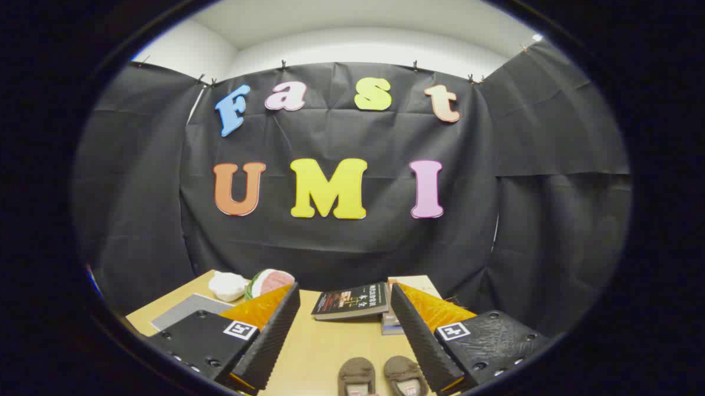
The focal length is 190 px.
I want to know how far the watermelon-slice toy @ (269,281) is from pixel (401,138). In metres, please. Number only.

0.907

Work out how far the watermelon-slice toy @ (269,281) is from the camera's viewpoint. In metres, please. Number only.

0.573

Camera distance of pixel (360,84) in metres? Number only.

0.838

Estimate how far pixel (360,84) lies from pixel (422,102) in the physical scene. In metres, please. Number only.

0.350

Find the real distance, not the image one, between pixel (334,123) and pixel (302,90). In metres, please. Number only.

0.315

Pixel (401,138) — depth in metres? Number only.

0.855

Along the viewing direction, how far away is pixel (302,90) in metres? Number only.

0.841

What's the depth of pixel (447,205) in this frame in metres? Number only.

0.852

